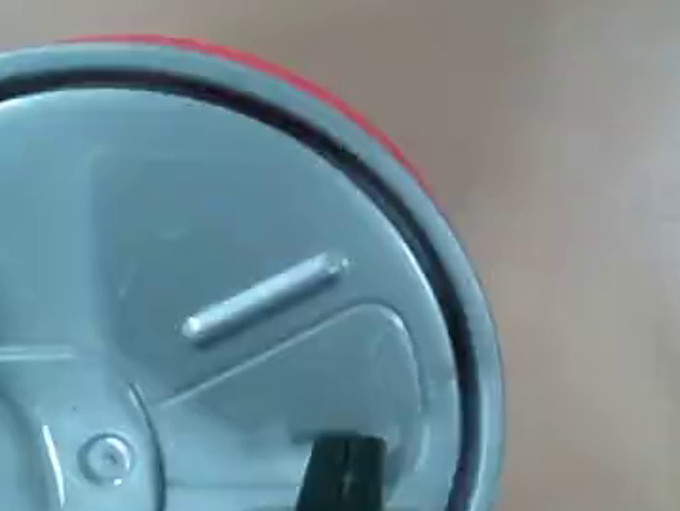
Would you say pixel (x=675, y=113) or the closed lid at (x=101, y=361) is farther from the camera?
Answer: Pixel (x=675, y=113).
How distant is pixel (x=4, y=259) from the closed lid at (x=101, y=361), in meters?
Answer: About 0.029 m.
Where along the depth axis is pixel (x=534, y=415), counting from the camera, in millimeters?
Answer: About 388 mm.
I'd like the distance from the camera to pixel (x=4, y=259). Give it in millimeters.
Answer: About 159 mm.
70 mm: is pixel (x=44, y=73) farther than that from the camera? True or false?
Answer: True.
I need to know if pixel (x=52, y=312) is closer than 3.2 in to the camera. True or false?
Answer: False.
